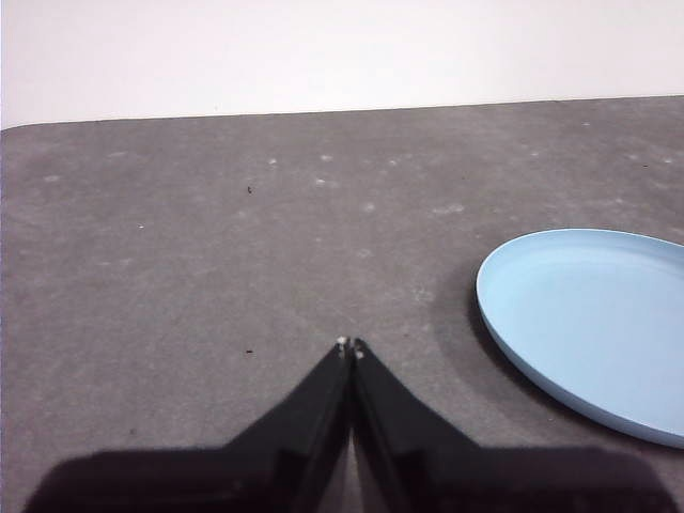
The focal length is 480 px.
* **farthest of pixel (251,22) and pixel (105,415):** pixel (251,22)
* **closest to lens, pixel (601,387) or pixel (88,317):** pixel (601,387)
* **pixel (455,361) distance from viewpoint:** 30 centimeters
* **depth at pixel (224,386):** 28 centimeters
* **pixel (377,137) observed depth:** 66 centimeters
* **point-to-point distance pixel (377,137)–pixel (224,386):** 46 centimeters
